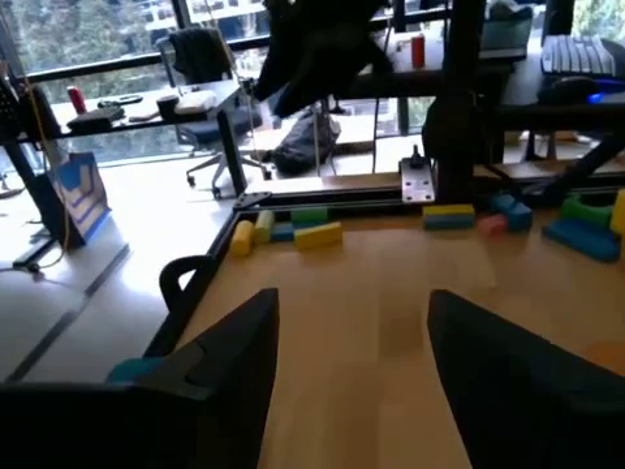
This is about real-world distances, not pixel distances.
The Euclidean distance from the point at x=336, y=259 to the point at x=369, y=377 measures 0.2 meters.
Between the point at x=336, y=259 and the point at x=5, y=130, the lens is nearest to the point at x=336, y=259.
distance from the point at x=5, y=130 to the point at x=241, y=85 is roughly 1.2 meters
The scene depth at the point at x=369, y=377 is 0.4 meters.
